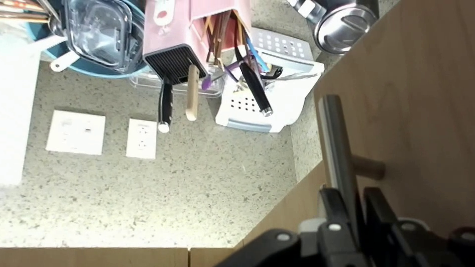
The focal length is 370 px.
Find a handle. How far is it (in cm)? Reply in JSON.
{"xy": [60, 64], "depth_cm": 80.7}
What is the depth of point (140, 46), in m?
0.79
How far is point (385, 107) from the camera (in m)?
0.20
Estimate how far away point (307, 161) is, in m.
1.04
